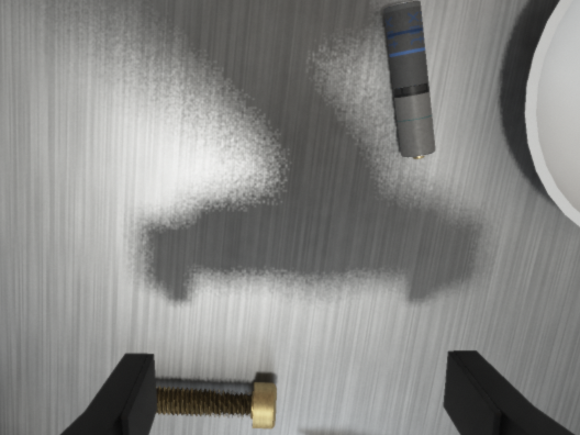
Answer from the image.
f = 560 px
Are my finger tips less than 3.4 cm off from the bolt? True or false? False.
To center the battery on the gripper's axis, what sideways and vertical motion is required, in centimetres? 3.4 cm right, 7.4 cm up.
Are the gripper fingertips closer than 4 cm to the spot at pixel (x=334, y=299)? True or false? False.
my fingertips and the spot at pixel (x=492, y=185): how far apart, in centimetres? About 9.4 cm.
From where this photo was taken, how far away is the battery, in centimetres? About 16.2 cm.
